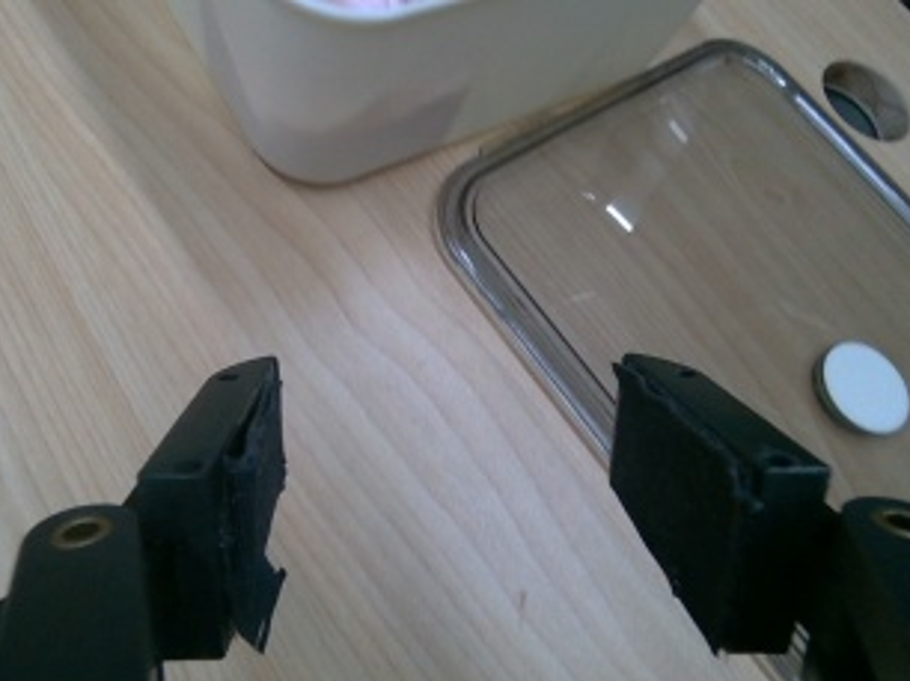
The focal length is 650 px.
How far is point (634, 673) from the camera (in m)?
0.18
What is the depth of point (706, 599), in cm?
7.6
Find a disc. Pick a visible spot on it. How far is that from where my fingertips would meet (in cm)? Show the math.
Where the fingertips would meet: pixel (445, 394), depth: about 11.2 cm
Disc: pixel (863, 391), depth: about 23.7 cm
Forward = object depth - fingertip depth = 23.7 - 11.2 = 12.5 cm
Right of the fingertips: about 16.4 cm
Down from the fingertips: about 0.6 cm
Straight-line distance = sqrt(forward^2 + right^2 + down^2) = sqrt(12.5^2 + 16.4^2 + 0.6^2) = 20.6 cm
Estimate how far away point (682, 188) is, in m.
0.26
